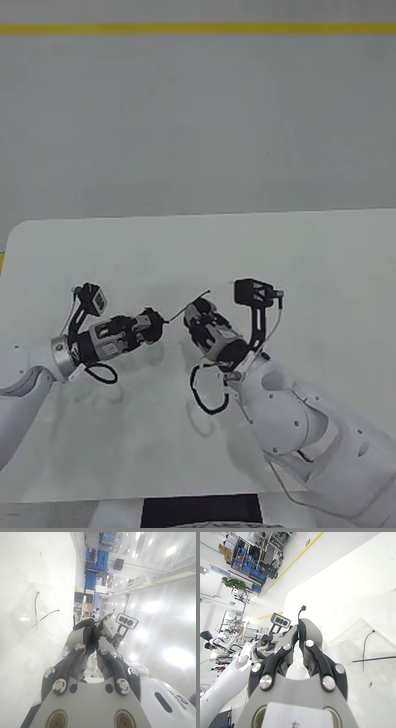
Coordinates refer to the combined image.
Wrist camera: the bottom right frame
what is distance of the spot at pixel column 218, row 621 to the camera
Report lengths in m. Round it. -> 4.57
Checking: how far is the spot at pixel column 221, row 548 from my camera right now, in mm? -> 3216
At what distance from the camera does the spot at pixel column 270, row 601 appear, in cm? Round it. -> 312
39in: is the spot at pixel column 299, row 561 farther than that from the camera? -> yes
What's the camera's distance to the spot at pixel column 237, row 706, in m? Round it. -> 3.33
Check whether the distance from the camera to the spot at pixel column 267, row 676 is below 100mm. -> yes
